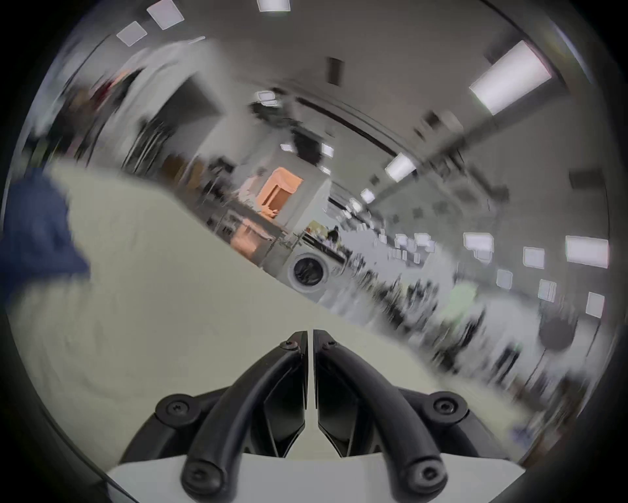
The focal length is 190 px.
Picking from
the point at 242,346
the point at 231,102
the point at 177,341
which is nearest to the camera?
the point at 177,341

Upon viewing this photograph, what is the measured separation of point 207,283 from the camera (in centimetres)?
54.8

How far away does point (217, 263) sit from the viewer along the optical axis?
2.347 ft

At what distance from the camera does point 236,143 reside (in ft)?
17.686

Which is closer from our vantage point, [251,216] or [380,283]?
[251,216]

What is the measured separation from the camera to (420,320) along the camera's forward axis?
5.180 m

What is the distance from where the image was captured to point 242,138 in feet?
17.830

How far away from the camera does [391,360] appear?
77.6 cm

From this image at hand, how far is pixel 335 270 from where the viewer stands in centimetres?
215.2

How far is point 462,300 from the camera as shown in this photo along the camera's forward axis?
4122mm

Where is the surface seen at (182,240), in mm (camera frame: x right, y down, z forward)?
(-558, -48, 662)

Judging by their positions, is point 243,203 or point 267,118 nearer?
point 243,203

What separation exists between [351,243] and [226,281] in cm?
773.9

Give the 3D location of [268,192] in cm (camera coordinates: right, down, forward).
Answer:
(-188.5, -243.2, 720.7)

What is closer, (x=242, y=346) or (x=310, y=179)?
(x=242, y=346)

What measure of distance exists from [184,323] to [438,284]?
8125 mm

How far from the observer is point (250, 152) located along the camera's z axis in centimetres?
609.1

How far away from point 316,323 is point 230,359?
0.479 meters

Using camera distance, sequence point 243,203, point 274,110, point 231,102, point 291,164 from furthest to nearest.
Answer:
point 291,164
point 274,110
point 231,102
point 243,203

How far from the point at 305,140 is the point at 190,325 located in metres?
6.432

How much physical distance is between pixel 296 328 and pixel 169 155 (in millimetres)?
6213

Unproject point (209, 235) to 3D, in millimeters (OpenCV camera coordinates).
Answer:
(-575, -88, 916)

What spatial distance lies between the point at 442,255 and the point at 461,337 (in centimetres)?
431.0
